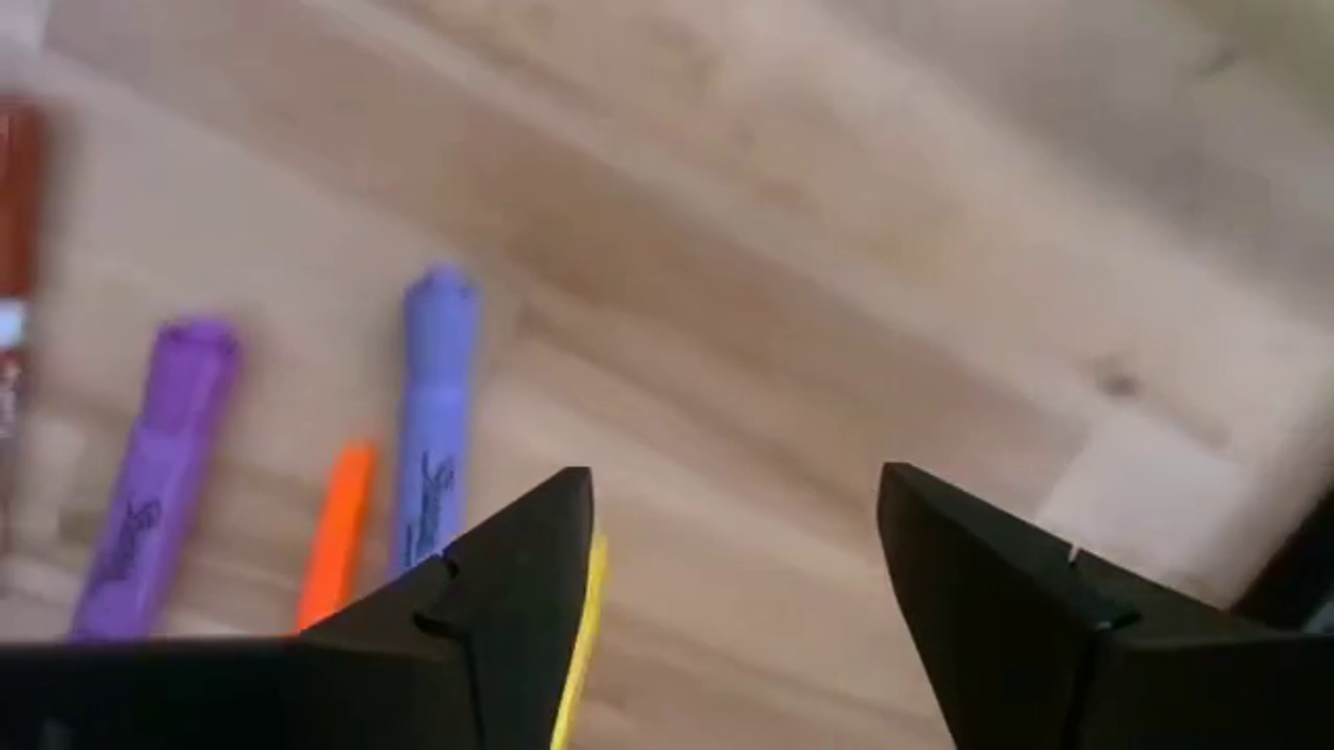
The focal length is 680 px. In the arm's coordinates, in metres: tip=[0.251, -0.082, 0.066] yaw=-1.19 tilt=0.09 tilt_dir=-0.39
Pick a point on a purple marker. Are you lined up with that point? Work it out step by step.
Purple marker: pixel (196, 351)
Spot straight below the gripper: (694, 347)
Offset right in the picture: about -0.125 m
Offset up in the picture: about 0.007 m
Picture right, in the arm's axes = (cos(yaw), sin(yaw)) = (cos(-1.19), sin(-1.19)) = (0.372, -0.928)
Picture up, in the arm's axes = (-sin(yaw), cos(yaw)) = (0.928, 0.372)
Move = offset right * picture right + offset up * picture up = -0.125 * (0.372, -0.928) + 0.007 * (0.928, 0.372) = (-0.040, 0.119) m
Target = tip + move = (0.251, -0.082) + (-0.040, 0.119) = (0.211, 0.037) m
Distance to move = sqrt((-0.040)^2 + 0.119^2) = 0.126 m
Lined up (within 0.02 m)? 0.126 >= 0.02, so no
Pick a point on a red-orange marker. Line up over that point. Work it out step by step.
Red-orange marker: pixel (326, 592)
Spot straight below the gripper: (694, 347)
Offset right in the picture: about -0.108 m
Offset up in the picture: about -0.068 m
Picture right, in the arm's axes = (cos(yaw), sin(yaw)) = (cos(-1.19), sin(-1.19)) = (0.372, -0.928)
Picture up, in the arm's axes = (-sin(yaw), cos(yaw)) = (0.928, 0.372)
Move = offset right * picture right + offset up * picture up = -0.108 * (0.372, -0.928) + (-0.068) * (0.928, 0.372) = (-0.103, 0.075) m
Target = tip + move = (0.251, -0.082) + (-0.103, 0.075) = (0.148, -0.007) m
Distance to move = sqrt((-0.103)^2 + 0.075^2) = 0.127 m
Lined up to begin with (within 0.02 m)? 0.127 >= 0.02, so no
